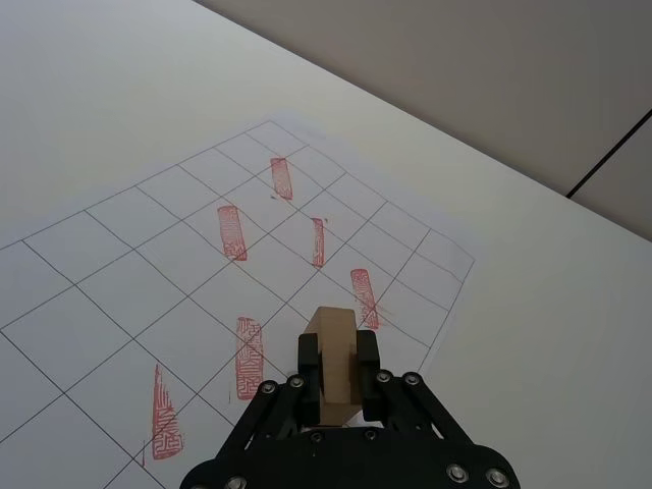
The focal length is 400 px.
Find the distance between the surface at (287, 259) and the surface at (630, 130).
331 mm.
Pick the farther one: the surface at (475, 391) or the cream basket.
No cream basket in this image.
